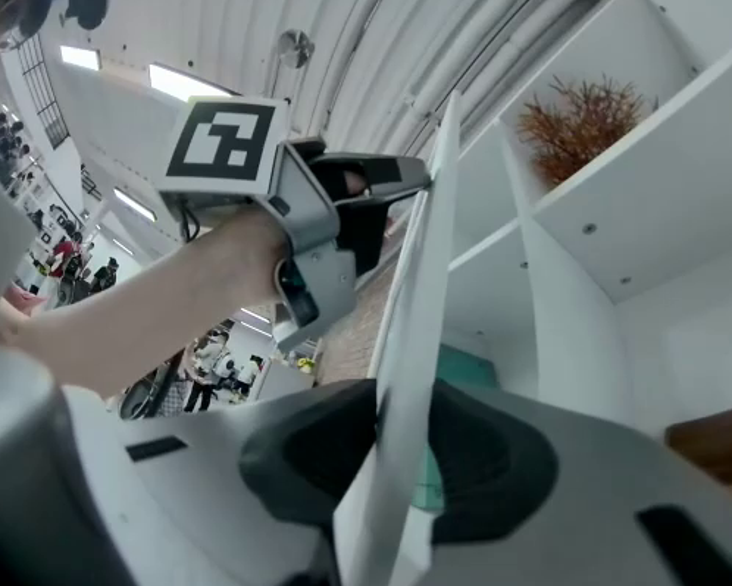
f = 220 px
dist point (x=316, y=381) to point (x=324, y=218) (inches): 106.2
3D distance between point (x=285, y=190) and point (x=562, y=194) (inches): 8.5
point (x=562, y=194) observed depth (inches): 5.3
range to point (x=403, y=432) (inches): 3.9
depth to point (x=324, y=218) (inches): 4.6
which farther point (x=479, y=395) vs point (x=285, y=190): point (x=285, y=190)
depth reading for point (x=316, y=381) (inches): 99.7
